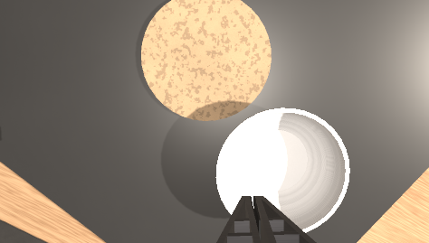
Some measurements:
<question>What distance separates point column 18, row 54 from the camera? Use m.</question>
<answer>The camera is 0.278m from point column 18, row 54.</answer>
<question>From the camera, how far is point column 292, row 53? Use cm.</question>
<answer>It's roughly 27.7cm from the lens.</answer>
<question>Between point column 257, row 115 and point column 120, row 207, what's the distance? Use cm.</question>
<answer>They're about 14.0cm apart.</answer>
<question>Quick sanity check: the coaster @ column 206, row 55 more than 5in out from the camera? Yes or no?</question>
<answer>yes</answer>
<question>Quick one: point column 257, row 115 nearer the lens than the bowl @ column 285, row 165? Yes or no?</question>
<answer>yes</answer>
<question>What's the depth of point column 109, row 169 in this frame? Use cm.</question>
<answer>Approximately 29.6cm.</answer>
